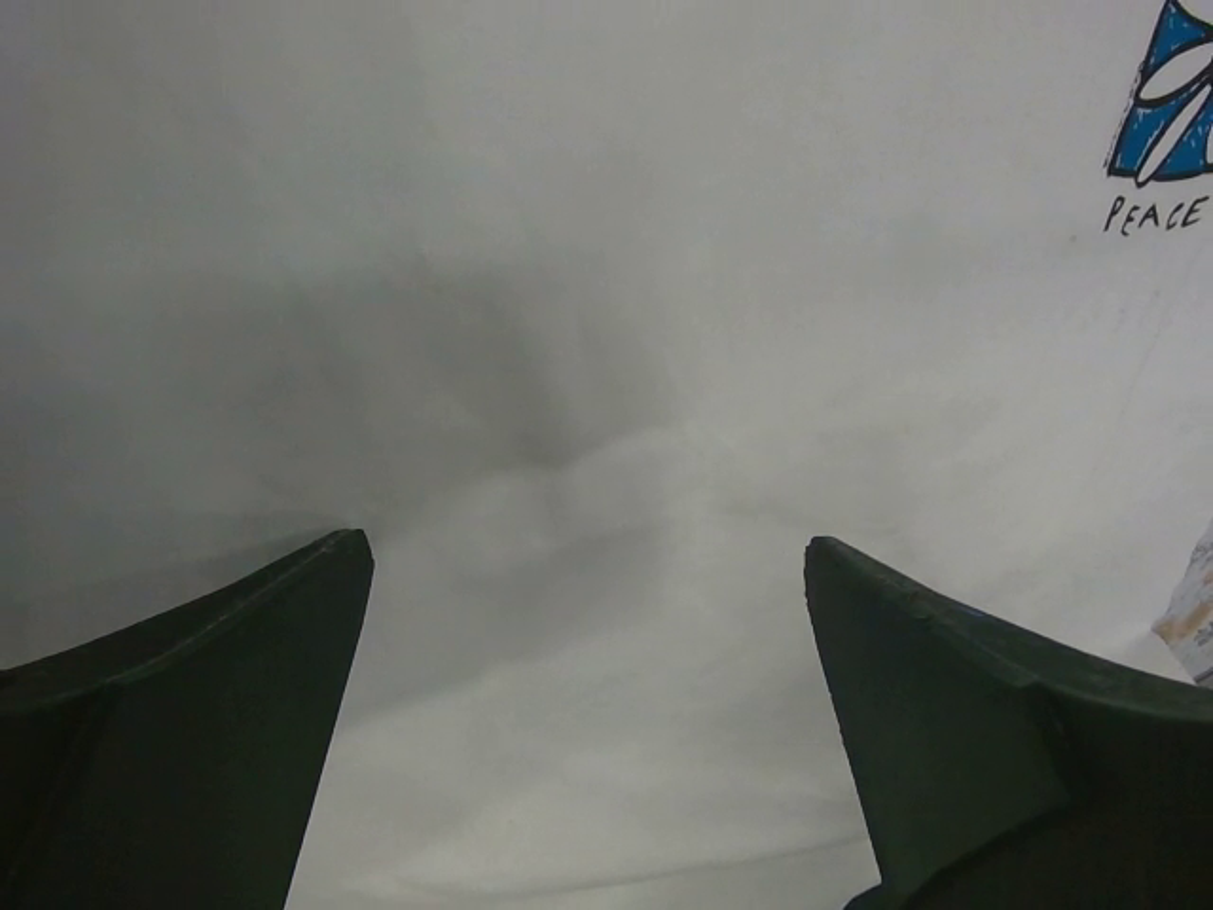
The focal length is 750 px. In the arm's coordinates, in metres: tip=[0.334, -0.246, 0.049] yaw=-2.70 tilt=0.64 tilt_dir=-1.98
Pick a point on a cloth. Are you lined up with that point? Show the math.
Cloth: at (603, 302)
Where the gripper would land if lowered straight down: (532, 497)
Gap right in the image ≈ 0.017 m
Gap up in the image ≈ 0.043 m
Image right, in the arm's axes = (cos(yaw), sin(yaw)) = (cos(-2.70), sin(-2.70)) = (-0.904, -0.427)
Image up, in the arm's axes = (-sin(yaw), cos(yaw)) = (0.427, -0.904)
Move = gap right * image right + gap up * image up = 0.017 * (-0.904, -0.427) + 0.043 * (0.427, -0.904) = (0.003, -0.046) m
New position = tip + move = (0.334, -0.246) + (0.003, -0.046) = (0.337, -0.292) m
Distance to move = sqrt(0.003^2 + (-0.046)^2) = 0.046 m
Lined up (within 0.02 m)? 0.046 >= 0.02, so no
